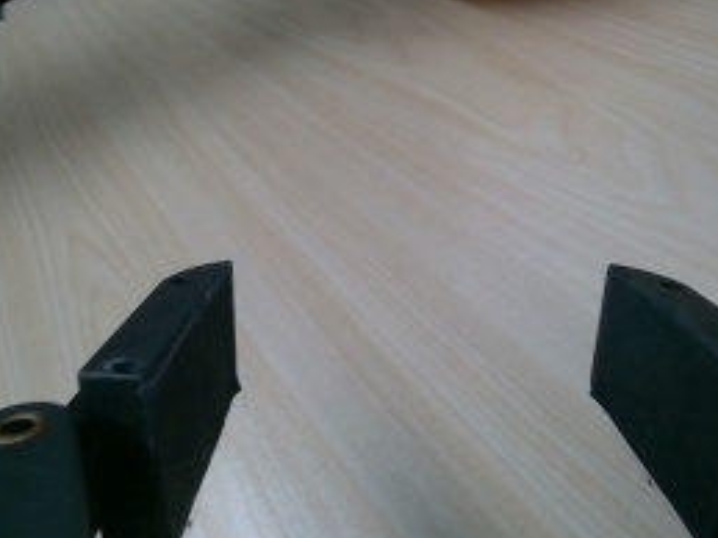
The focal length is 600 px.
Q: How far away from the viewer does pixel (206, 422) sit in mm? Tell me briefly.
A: Depth: 88 millimetres.
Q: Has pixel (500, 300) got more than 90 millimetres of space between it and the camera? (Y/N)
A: Y
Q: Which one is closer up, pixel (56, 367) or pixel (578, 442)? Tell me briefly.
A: Going with pixel (578, 442).
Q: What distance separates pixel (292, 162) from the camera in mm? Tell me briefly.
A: 251 millimetres.
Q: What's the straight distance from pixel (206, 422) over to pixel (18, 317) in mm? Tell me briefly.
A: Around 184 millimetres, point to point.
